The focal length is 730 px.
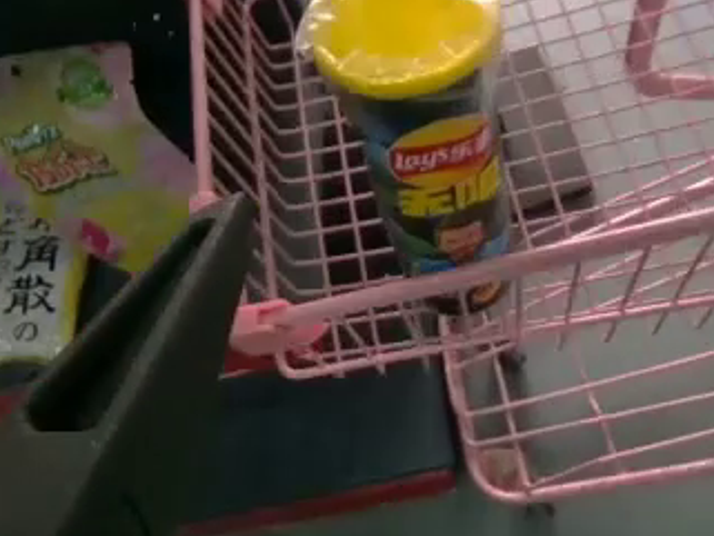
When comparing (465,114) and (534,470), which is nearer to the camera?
(465,114)

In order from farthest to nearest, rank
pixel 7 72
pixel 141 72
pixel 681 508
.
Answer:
pixel 681 508 → pixel 141 72 → pixel 7 72

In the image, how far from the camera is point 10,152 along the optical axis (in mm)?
535

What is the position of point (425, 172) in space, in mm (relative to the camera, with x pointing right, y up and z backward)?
(28, 38, -290)

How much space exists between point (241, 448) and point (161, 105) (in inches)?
18.89

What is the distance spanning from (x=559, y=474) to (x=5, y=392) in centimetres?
62.1

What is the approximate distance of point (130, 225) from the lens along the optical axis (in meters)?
0.572

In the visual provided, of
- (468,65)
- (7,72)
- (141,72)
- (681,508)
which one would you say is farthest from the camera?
(681,508)

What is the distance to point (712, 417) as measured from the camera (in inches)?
35.94

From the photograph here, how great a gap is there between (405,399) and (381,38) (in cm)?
72.8

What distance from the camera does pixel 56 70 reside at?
488mm

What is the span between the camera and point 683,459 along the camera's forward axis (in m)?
0.896

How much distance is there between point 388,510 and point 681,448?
0.408 metres

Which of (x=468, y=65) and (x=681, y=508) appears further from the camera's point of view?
(x=681, y=508)

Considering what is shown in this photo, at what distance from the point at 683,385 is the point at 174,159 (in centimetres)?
74.6

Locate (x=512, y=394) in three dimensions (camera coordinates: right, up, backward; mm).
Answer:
(213, -173, -977)

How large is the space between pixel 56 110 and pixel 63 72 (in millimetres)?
27

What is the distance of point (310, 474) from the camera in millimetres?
949

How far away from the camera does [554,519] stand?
0.943 meters

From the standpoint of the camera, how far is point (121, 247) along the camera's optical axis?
1.944 ft

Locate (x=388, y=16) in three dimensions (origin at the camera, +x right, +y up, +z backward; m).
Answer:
(0.011, 0.088, -0.254)

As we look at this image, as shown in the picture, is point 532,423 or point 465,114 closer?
point 465,114

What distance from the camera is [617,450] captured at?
0.928m
